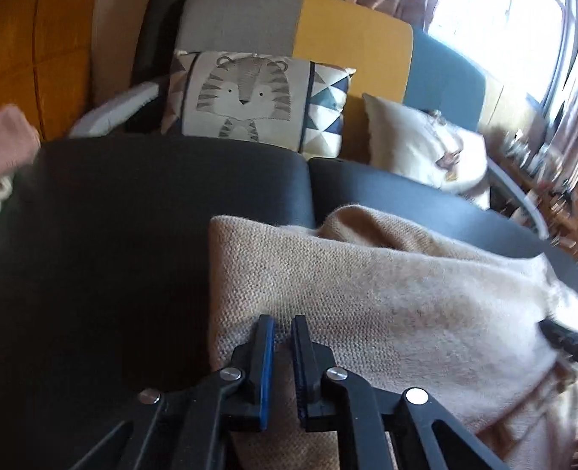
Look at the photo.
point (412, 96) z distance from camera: 72 cm
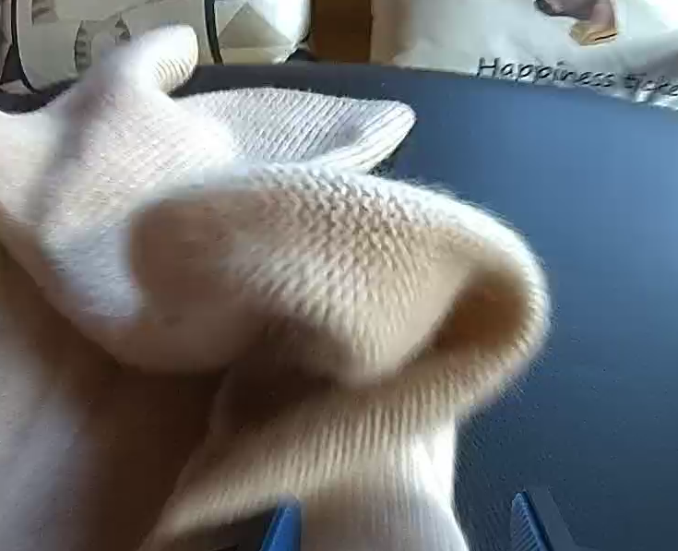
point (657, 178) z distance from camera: 28 cm
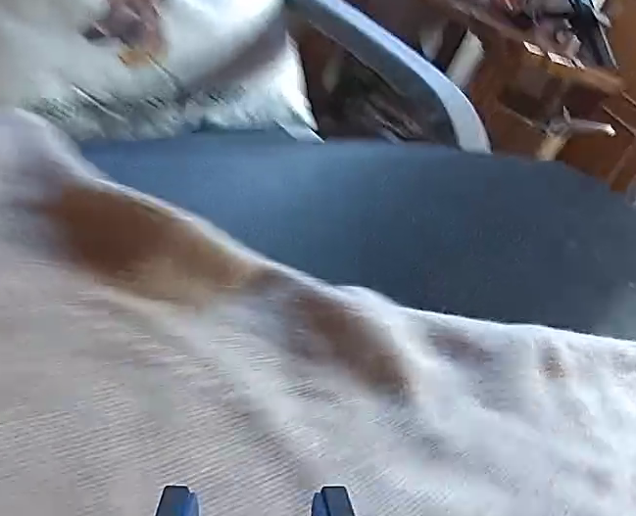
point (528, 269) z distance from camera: 36 cm
